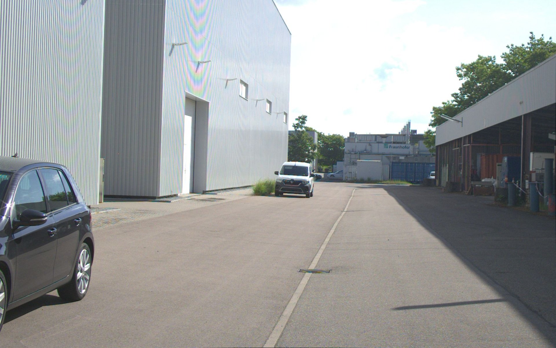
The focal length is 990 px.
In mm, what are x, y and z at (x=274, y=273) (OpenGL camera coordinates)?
(-17, -1530, -14853)

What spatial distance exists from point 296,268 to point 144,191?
72.0ft

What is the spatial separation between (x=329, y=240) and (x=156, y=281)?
9.16m

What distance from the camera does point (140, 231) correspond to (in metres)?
20.6

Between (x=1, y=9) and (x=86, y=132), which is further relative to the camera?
(x=86, y=132)

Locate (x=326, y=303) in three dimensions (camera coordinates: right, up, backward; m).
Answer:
(0.59, -1.56, -11.71)

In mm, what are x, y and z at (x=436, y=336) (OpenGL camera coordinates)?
(1488, -1530, -9219)

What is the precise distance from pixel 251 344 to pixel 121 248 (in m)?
8.59

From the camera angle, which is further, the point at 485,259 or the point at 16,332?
the point at 485,259

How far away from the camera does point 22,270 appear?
8.32 m

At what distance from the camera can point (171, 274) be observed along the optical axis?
13805mm

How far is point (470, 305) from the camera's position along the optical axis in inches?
438

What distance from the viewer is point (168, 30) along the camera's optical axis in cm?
3689

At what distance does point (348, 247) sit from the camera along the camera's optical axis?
1982 centimetres

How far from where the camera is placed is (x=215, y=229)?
22.9 meters

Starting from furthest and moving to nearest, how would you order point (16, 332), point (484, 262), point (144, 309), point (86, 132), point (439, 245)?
1. point (86, 132)
2. point (439, 245)
3. point (484, 262)
4. point (144, 309)
5. point (16, 332)

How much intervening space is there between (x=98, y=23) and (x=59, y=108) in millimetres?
3994

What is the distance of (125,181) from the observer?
122ft

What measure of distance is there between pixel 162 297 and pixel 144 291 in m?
0.43

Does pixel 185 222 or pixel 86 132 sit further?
pixel 86 132

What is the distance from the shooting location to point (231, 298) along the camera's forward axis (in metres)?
11.9

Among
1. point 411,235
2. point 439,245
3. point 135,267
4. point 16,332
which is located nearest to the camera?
point 16,332

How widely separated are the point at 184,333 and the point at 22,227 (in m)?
1.84
